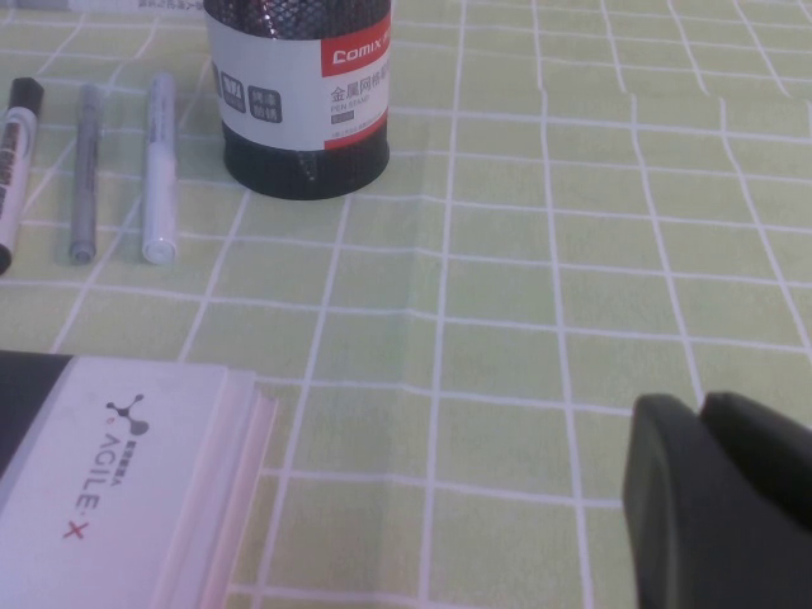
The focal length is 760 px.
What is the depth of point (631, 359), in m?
0.292
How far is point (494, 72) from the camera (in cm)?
45.6
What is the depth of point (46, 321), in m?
0.297
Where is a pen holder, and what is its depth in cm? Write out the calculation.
Position in the image: (301, 102)
Edges: (218, 100), (388, 100)
Span in the image = 388 - 218 = 170 px
True span: about 7.7 cm
Depth = focal length * true span / span in the image = 760 * 7.7 / 170 = 34.4 cm
